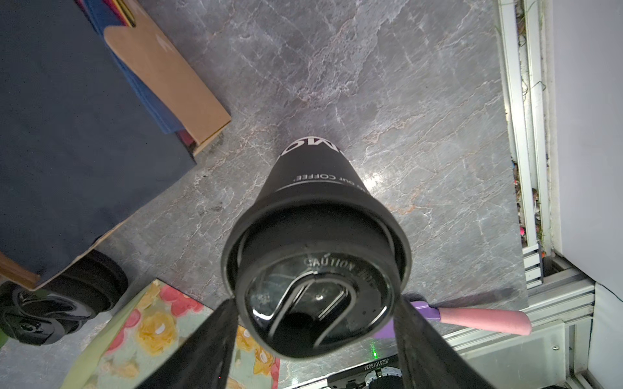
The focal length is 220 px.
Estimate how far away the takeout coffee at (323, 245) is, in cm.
8.7
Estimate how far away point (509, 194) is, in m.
0.219
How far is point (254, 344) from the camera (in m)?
0.310
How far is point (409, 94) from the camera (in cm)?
17.2
